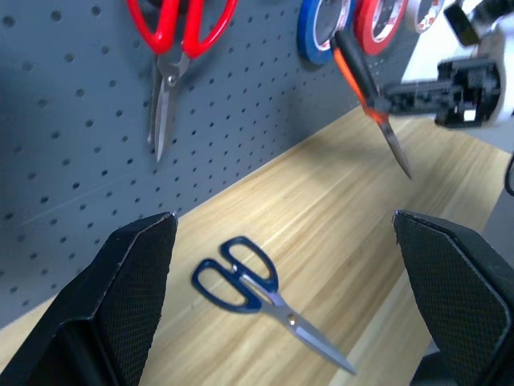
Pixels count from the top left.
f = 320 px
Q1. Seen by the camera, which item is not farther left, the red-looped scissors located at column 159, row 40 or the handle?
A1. The handle

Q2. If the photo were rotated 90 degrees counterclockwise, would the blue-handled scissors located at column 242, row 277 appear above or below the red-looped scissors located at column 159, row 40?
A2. Above

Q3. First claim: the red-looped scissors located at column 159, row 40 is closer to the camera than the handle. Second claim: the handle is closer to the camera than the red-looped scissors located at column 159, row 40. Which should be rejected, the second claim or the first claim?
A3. The second claim

